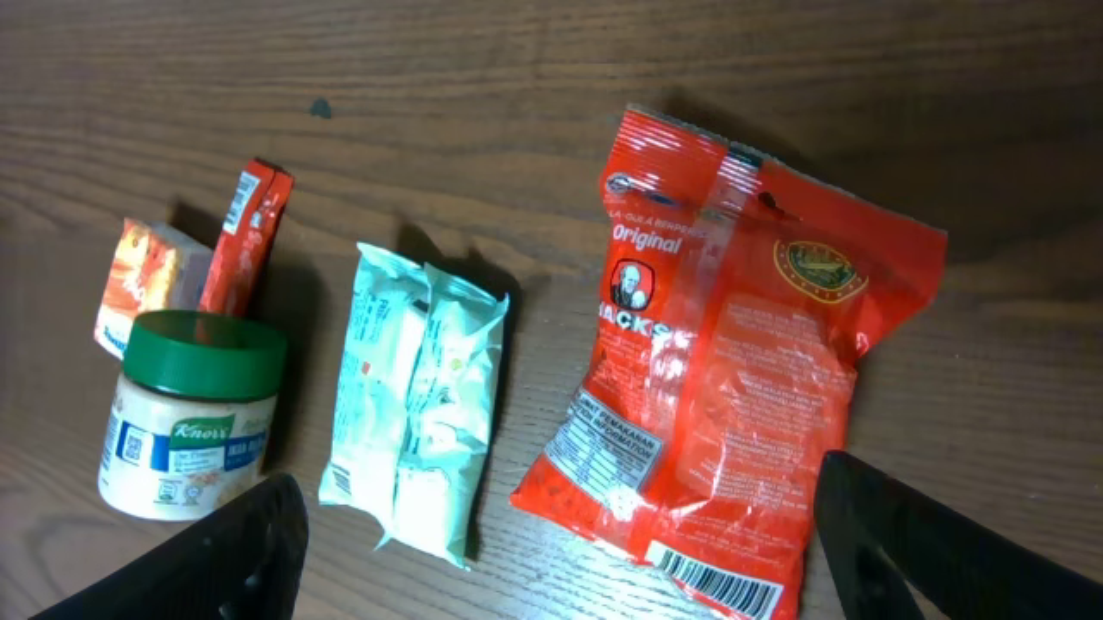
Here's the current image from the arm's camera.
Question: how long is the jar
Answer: ~3.7 in

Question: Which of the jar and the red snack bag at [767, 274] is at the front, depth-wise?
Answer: the red snack bag

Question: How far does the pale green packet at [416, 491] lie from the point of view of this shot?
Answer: ~9.1 in

